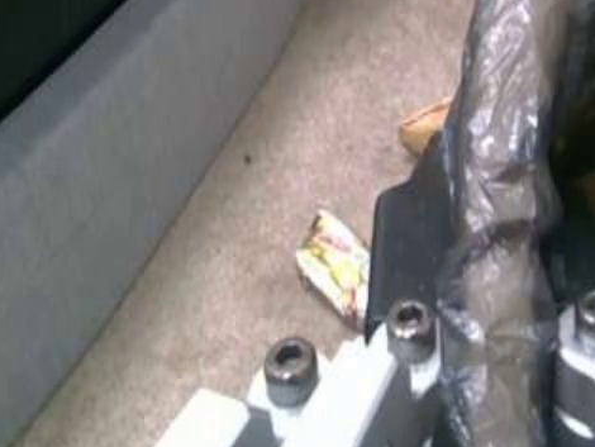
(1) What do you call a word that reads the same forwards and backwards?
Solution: A palindrome
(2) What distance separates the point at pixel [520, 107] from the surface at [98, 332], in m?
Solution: About 0.547 m apart.
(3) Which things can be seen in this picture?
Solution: Gripper parts, bolts, a plastic-wrapped tube, a small patterned item, a tan-orange item, a grey edge
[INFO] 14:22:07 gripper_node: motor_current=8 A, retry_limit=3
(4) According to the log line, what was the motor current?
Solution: 8 A
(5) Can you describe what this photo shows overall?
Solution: The view looks down past white and black gripper parts with metal bolts toward a speckled beige-brown surface. A small white item with yellow and red markings lies there, with a tan-orange item partly hidden farther back. A grey wall-like edge runs along the left, and a tube wrapped in shiny clear plastic crosses the right side.
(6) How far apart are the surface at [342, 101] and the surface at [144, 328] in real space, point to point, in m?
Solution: About 0.297 m.
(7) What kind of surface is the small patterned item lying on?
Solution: It is lying on a speckled beige-brown surface.
